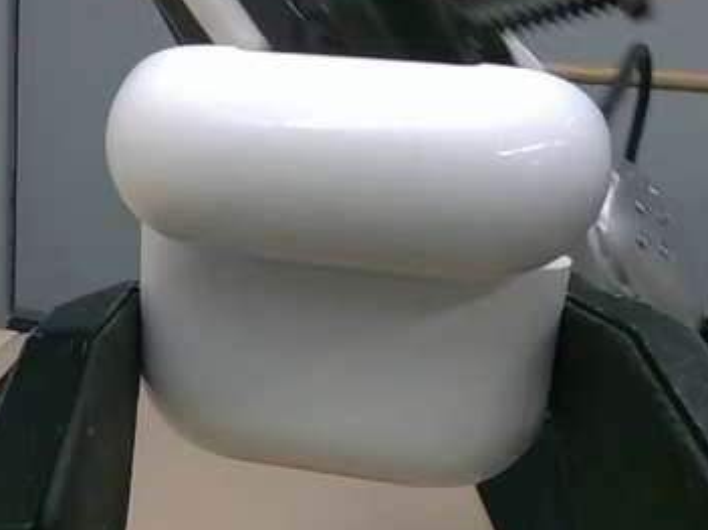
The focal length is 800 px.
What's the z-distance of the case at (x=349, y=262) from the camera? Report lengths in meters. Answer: It's about 0.081 meters away.
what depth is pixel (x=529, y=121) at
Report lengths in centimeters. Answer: The camera is 7.6 centimeters from pixel (x=529, y=121).
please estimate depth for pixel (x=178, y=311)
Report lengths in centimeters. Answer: Maybe 9.0 centimeters.
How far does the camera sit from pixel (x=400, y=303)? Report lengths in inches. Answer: That's 3.4 inches.
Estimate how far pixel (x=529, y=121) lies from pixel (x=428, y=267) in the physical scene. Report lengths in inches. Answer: Around 0.7 inches.
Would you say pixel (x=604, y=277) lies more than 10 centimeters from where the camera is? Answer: yes
